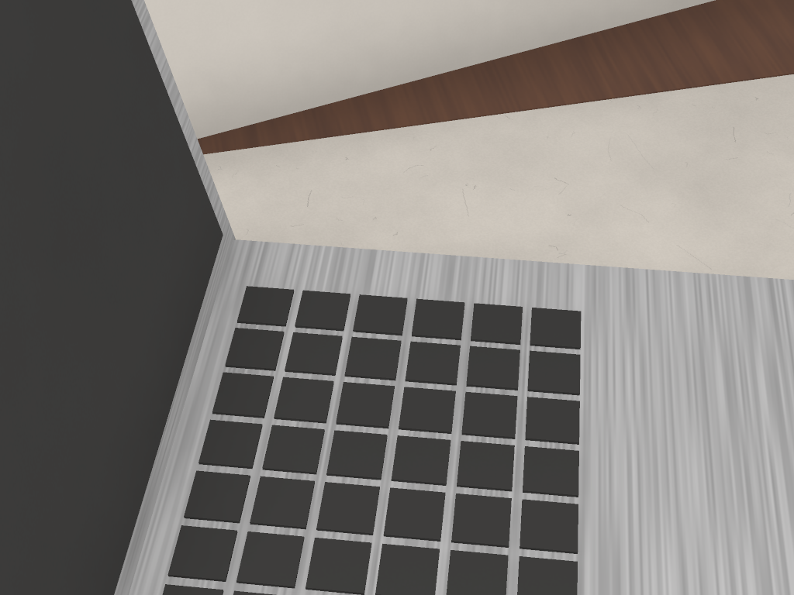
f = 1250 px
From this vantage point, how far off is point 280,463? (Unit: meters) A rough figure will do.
0.37m
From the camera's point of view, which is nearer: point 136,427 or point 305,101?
point 136,427
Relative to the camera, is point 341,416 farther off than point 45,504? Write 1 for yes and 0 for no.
1
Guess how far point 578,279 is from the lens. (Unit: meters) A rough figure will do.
0.42m
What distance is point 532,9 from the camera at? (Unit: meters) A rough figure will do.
0.52m
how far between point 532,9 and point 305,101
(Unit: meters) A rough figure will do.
0.10m
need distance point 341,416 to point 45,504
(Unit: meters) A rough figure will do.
0.11m
